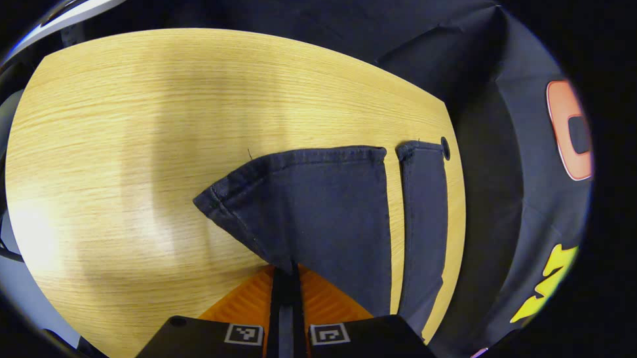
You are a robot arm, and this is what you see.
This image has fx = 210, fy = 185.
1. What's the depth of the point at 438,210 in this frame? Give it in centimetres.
The camera sees the point at 438,210 at a depth of 31.8 cm.
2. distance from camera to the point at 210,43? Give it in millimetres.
The z-distance from the camera to the point at 210,43 is 123 mm.
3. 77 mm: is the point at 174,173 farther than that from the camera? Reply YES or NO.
YES
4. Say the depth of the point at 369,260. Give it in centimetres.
Relative to the camera, the point at 369,260 sits at a depth of 19.3 cm.
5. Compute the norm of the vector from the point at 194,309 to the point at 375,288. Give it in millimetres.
The point at 194,309 and the point at 375,288 are 180 mm apart.
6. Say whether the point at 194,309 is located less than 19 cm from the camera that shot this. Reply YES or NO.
YES
